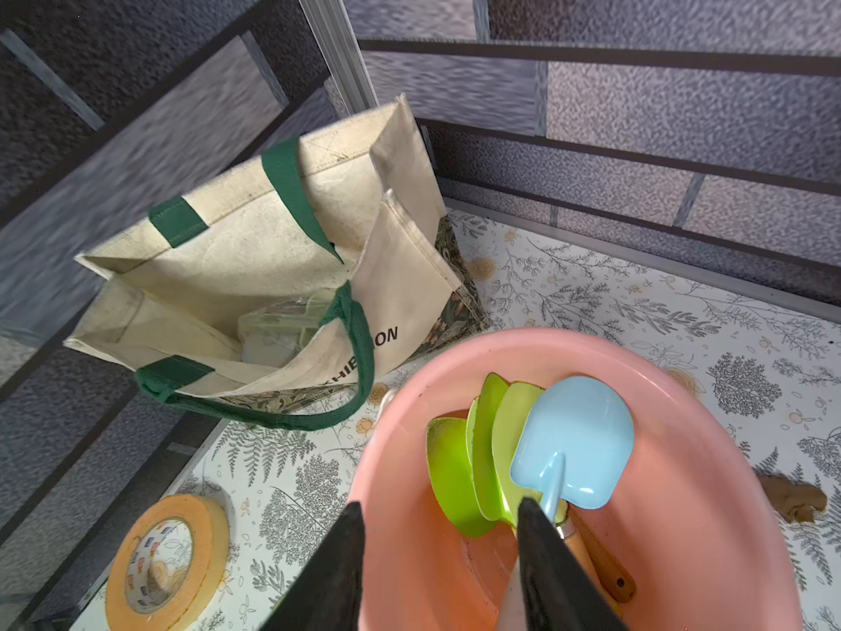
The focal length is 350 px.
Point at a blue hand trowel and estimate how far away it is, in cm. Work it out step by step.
Location: (576, 441)
Opposite edges: (524, 426), (621, 473)
Span in pixels = sqrt((621 - 524)**2 + (473 - 426)**2) = 108 px
Physical span ~ 6.6 cm
Distance from the camera = focal length * physical span / span in pixels = 350 * 6.6 / 108 = 21.4 cm
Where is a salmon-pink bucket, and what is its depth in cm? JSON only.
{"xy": [689, 527], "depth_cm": 20.1}
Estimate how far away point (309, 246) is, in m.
0.409
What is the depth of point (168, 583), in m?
0.370
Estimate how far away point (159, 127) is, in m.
0.354
